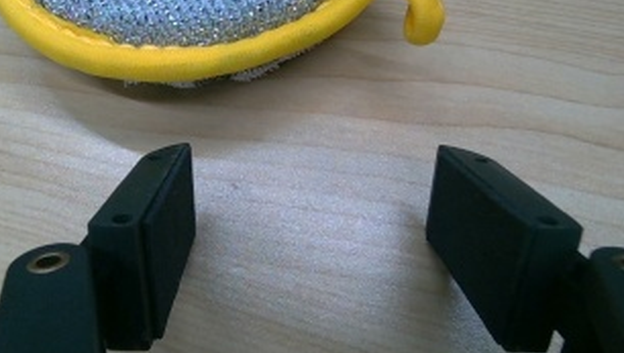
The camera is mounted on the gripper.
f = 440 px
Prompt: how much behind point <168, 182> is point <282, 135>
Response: 44 millimeters

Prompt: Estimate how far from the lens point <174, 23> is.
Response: 101 millimeters

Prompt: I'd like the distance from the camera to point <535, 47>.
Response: 143 millimeters

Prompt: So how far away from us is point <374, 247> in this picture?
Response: 109 millimeters

